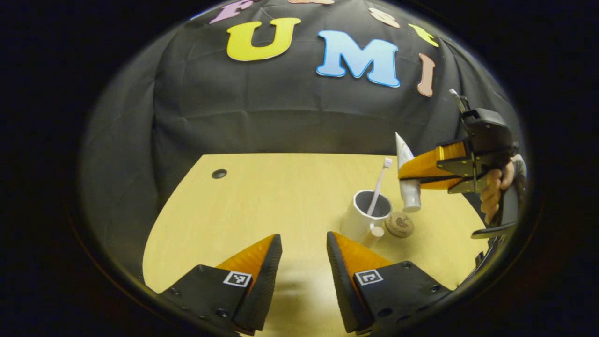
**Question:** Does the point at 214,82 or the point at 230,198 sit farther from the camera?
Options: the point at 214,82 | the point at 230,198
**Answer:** the point at 214,82

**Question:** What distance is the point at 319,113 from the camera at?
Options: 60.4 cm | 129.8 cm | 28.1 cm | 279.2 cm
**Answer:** 60.4 cm

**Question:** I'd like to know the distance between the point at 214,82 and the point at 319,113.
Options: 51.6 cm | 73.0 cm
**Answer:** 51.6 cm

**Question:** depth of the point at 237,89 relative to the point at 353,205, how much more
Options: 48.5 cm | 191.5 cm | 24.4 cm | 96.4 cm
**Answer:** 24.4 cm

